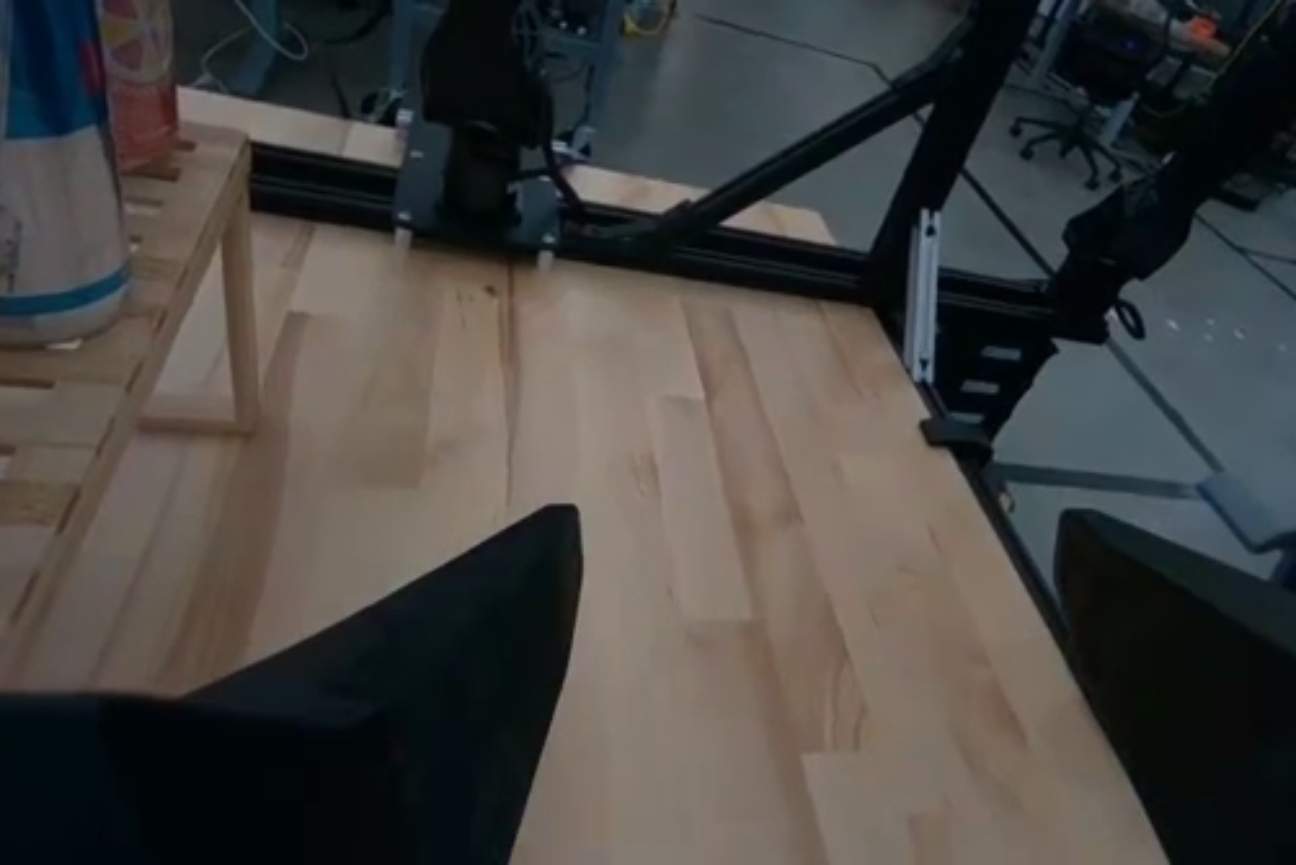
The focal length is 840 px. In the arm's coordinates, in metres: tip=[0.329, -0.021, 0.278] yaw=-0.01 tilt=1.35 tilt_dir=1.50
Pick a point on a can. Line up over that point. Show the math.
Can: at (27, 194)
Going straight down, the gripper lands: below the picture
Gap right in the picture ≈ -0.197 m
Gap up in the picture ≈ 0.129 m
Picture right, in the arm's axes = (cos(yaw), sin(yaw)) = (cos(-0.01), sin(-0.01)) = (1.000, -0.010)
Picture up, in the arm's axes = (-sin(yaw), cos(yaw)) = (0.010, 1.000)
Move = gap right × picture right + gap up × picture up = -0.197 × (1.000, -0.010) + 0.129 × (0.010, 1.000) = (-0.196, 0.131) m
Goal = tip + move = (0.329, -0.021) + (-0.196, 0.131) = (0.133, 0.110) m
Length of the move = √((-0.196)² + 0.131²) = 0.236 m
Lined up to begin with (within 0.02 m)? 0.236 ≥ 0.02, so no
